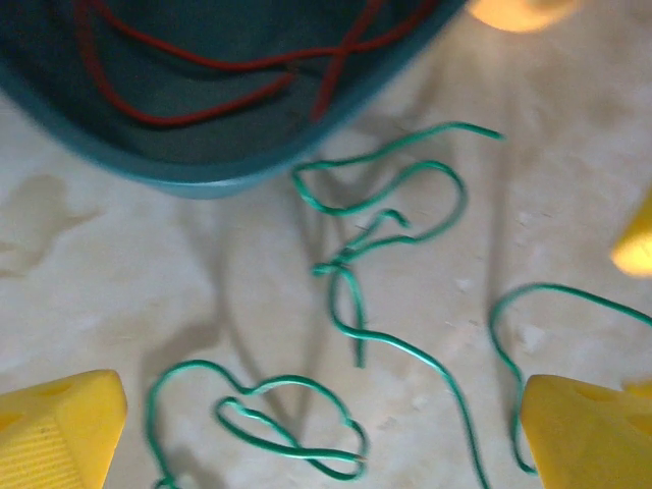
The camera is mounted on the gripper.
Which has the larger distance to the camera, the point at (234, 416) or the point at (555, 205)?
[a] the point at (555, 205)
[b] the point at (234, 416)

[a]

Which has the larger distance to the camera, the point at (224, 38) or the point at (649, 293)?
[a] the point at (649, 293)
[b] the point at (224, 38)

[a]

What depth would a depth sensor at the camera report for the point at (288, 79)?
[a] 5 cm
[b] 11 cm
[c] 7 cm
[d] 17 cm

[d]

